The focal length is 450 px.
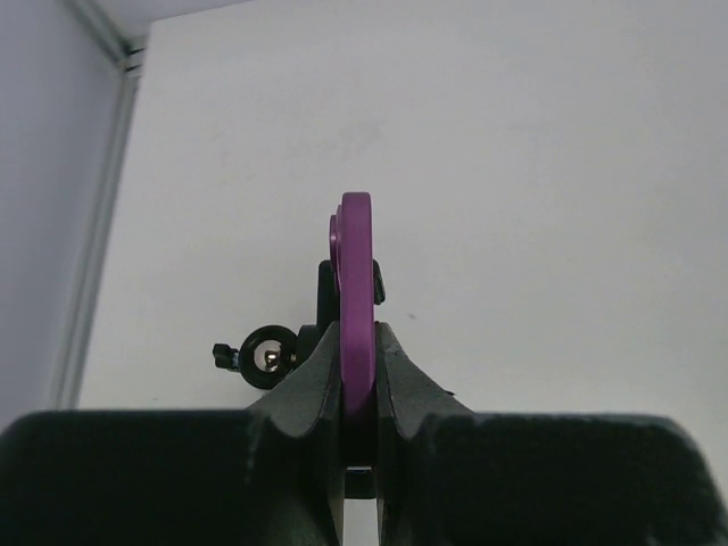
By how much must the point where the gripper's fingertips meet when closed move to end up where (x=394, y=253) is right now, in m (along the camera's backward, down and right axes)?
(-0.240, -0.041, 0.026)

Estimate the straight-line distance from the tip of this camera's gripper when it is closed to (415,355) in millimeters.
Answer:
211

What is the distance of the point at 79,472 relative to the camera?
3.2cm

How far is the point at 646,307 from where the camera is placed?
336 mm

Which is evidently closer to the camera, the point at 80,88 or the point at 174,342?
the point at 174,342

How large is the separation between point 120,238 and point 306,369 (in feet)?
1.393

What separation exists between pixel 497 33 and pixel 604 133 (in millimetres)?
163

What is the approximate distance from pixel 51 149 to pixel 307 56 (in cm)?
29.8

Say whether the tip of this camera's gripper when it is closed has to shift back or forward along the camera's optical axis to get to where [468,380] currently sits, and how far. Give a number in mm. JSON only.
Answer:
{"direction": "forward", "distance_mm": 189}

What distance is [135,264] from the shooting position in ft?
1.418

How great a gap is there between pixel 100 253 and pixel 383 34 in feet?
1.270

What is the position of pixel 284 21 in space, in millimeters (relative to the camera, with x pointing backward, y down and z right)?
(-532, -312, -98)

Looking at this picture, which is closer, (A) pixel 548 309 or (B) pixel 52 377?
(A) pixel 548 309

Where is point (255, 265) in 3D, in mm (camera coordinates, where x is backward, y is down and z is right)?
(-408, -13, -102)

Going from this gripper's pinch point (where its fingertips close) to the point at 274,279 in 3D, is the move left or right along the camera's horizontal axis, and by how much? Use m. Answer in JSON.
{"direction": "left", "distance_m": 0.080}

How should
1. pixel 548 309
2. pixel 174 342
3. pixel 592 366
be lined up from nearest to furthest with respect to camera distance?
1. pixel 592 366
2. pixel 548 309
3. pixel 174 342

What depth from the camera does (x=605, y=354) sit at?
32.8 cm

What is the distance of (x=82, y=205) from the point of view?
0.509m

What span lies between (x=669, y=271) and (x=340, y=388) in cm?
34.7

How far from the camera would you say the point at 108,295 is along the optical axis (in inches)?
16.70

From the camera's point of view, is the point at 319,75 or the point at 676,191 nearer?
the point at 676,191

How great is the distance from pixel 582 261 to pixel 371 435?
31.5cm

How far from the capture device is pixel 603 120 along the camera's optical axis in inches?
15.90

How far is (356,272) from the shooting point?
113mm

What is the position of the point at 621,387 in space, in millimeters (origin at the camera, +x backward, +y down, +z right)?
(-318, 77, 183)

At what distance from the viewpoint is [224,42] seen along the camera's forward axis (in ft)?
1.759

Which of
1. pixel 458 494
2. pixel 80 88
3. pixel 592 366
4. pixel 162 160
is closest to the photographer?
pixel 458 494
